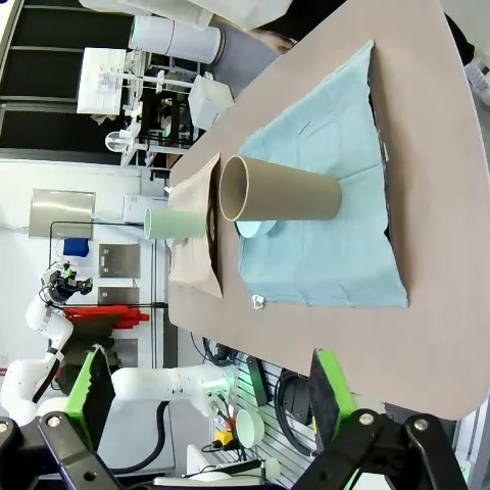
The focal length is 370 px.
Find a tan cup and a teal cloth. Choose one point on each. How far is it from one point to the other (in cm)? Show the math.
Tan cup: pixel (259, 191), depth ≈ 43.2 cm
Teal cloth: pixel (335, 262), depth ≈ 48.7 cm
Offset across the image ≈ 14.3 cm
Depth offset = 48.7 - 43.2 = 5.5 cm
Straight-line distance = √(offset across the image² + depth offset²) = √(14.3² + 5.5²) = 15.3 cm
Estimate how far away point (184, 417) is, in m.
3.816
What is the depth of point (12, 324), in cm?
397.2
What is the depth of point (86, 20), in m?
4.258
